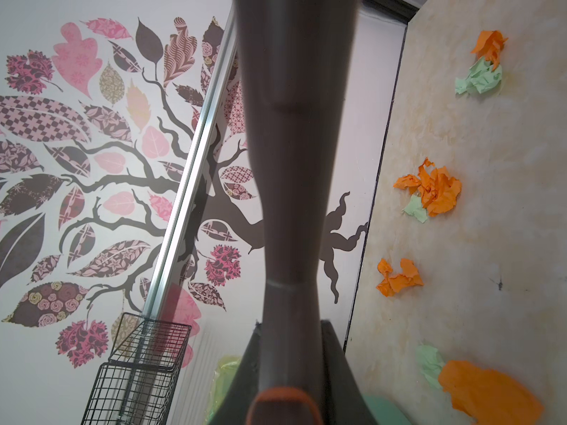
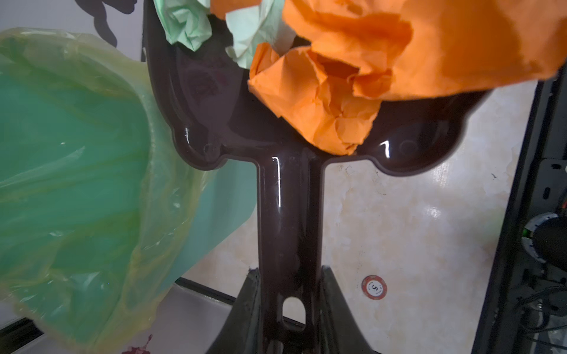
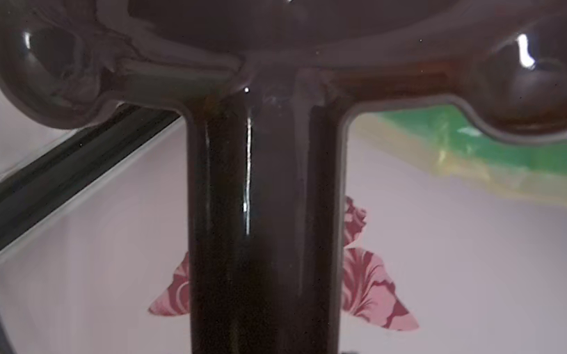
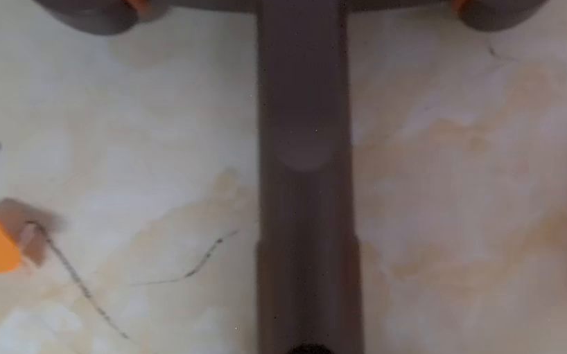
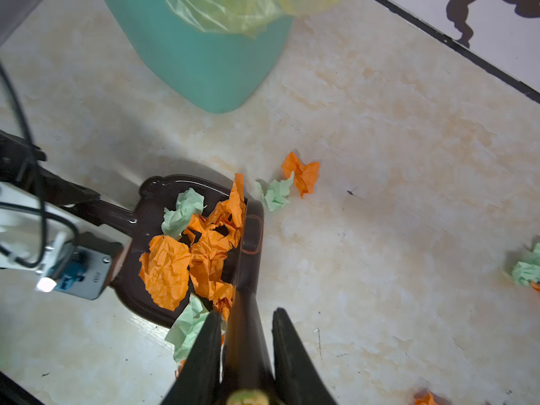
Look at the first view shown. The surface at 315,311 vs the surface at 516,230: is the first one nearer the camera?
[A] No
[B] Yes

[B]

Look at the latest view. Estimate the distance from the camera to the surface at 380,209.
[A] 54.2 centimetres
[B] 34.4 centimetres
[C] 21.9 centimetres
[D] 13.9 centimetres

[B]

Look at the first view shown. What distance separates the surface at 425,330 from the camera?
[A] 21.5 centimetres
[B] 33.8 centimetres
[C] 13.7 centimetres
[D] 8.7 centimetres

[B]

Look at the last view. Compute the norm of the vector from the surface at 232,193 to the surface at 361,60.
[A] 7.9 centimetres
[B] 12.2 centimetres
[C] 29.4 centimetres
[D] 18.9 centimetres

[C]

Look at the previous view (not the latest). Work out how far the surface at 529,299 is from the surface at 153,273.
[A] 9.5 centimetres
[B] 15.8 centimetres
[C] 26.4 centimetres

[A]

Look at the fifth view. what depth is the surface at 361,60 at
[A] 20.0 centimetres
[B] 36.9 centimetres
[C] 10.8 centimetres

[B]

